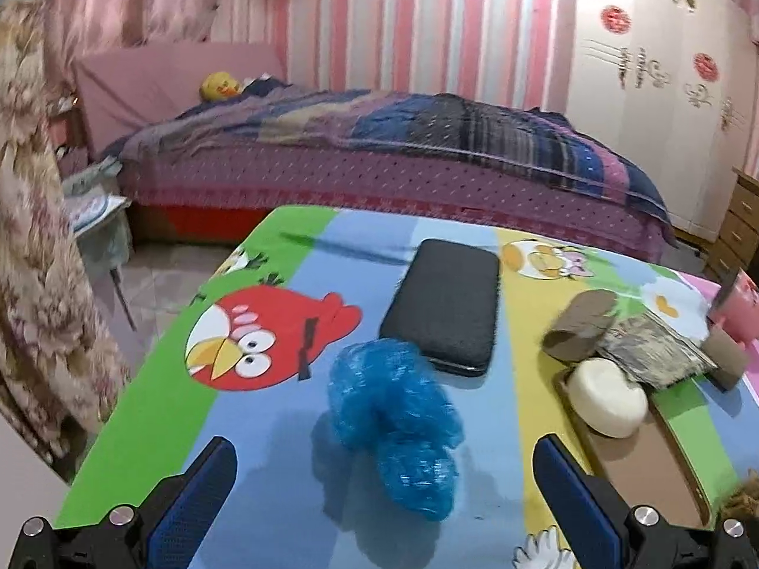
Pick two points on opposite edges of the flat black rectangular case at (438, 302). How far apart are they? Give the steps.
Real size ≈ 8.0 cm
Endpoints: (396, 290), (497, 320)
Size in the image = √((497 − 396)² + (320 − 290)²) = 105 px
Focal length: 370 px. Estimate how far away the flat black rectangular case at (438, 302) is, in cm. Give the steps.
Distance from the camera = focal length × real size ÷ size in the image = 370 × 8.0 ÷ 105 = 28.2 cm
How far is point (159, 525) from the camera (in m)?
0.06
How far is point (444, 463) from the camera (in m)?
0.15
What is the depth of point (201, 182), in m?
1.10
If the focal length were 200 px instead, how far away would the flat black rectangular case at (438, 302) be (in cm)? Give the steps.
Distance from the camera = focal length × real size ÷ size in the image = 200 × 8.0 ÷ 105 = 15.2 cm
